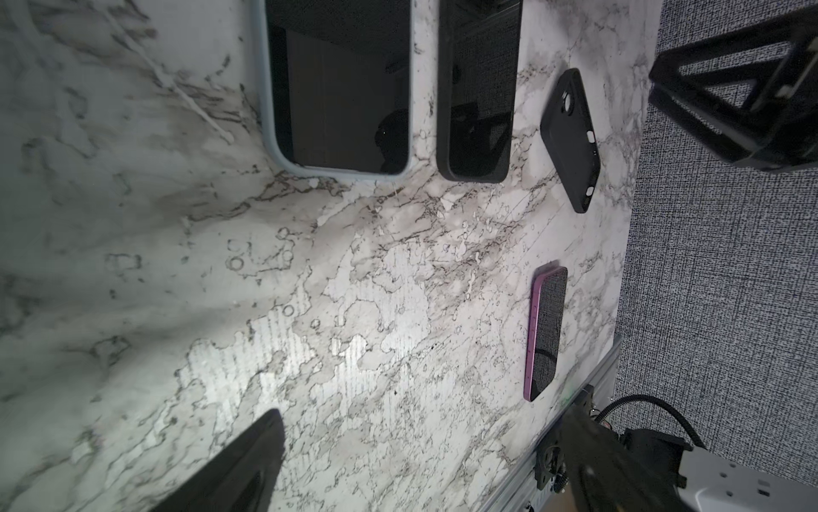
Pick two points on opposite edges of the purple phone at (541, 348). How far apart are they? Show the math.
Real span: about 14.8 cm
Opposite edges: (536, 397), (551, 268)
Span in the image = sqrt((551 - 536)^2 + (397 - 268)^2) = 130 px
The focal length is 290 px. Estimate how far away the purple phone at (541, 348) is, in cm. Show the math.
Distance = focal length * real span / span in the image = 290 * 14.8 / 130 = 33.0 cm
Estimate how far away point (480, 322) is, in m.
0.25
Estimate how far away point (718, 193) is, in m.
0.51
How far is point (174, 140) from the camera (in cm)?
10.2
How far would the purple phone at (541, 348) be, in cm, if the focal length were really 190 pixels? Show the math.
Distance = focal length * real span / span in the image = 190 * 14.8 / 130 = 21.6 cm
